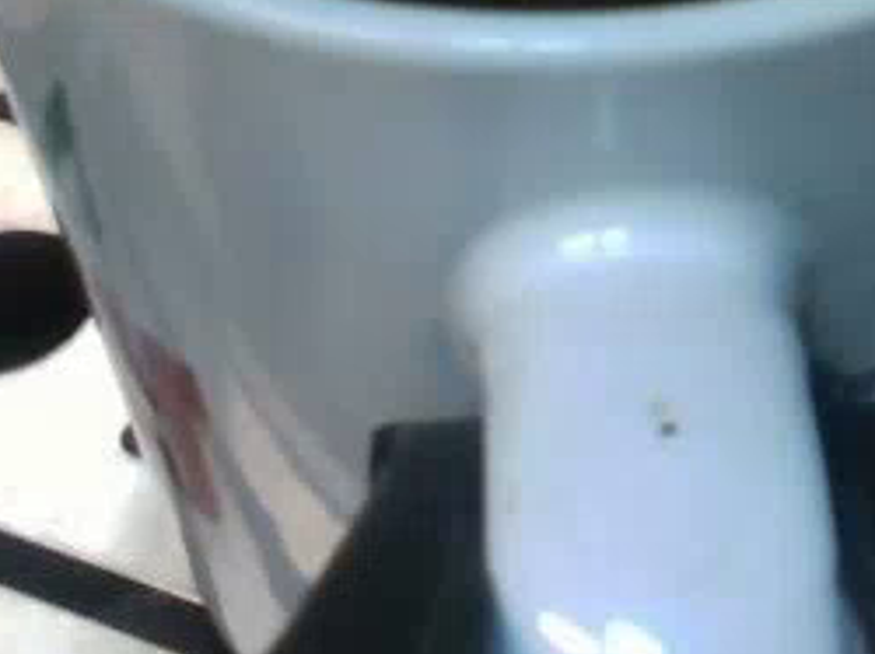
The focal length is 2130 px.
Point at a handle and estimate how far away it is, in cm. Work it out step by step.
Position in the image: (656, 501)
Endpoints: (489, 560), (830, 524)
Apparent size = √((830 − 489)² + (560 − 524)²) = 343 px
Physical size ≈ 1.5 cm
Depth = focal length × physical size ÷ apparent size = 2130 × 1.5 ÷ 343 = 9.3 cm
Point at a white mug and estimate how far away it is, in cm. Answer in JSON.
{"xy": [351, 211], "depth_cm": 11.2}
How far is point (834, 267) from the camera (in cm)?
11.9
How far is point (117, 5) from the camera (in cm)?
10.8
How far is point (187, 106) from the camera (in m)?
0.111
